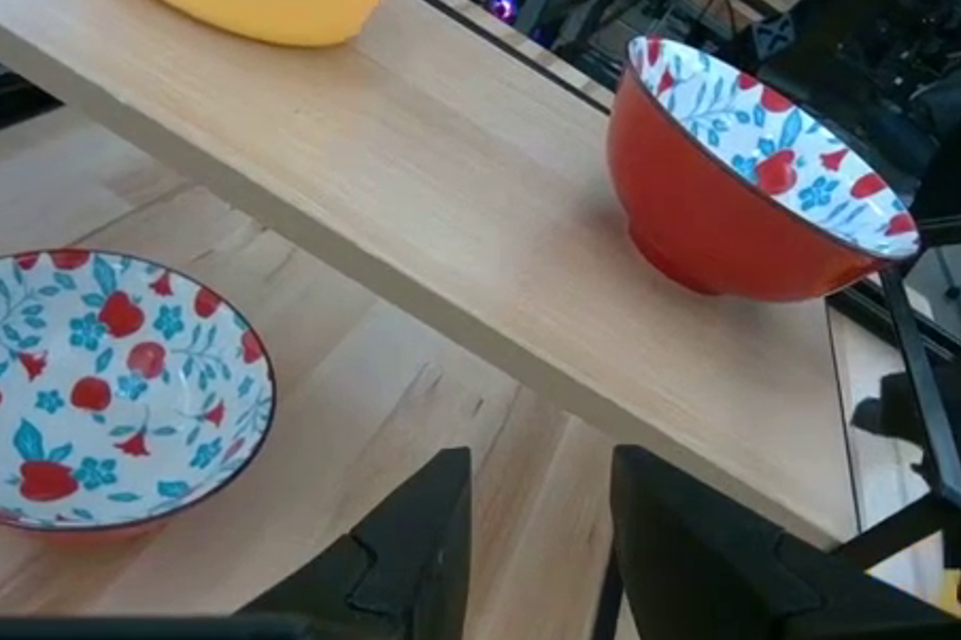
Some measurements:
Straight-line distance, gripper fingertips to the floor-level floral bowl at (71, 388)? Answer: The fingertips are 239 millimetres from the floor-level floral bowl at (71, 388).
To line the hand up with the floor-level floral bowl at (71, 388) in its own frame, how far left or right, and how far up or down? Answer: To line the gripper up with the floor-level floral bowl at (71, 388) in its own frame, it should move 175 millimetres to the left and 48 millimetres down.
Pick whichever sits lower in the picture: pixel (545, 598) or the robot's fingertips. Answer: Pixel (545, 598) is lower in the picture.
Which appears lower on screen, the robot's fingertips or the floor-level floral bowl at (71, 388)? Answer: In the image, the robot's fingertips appear lower than the floor-level floral bowl at (71, 388).
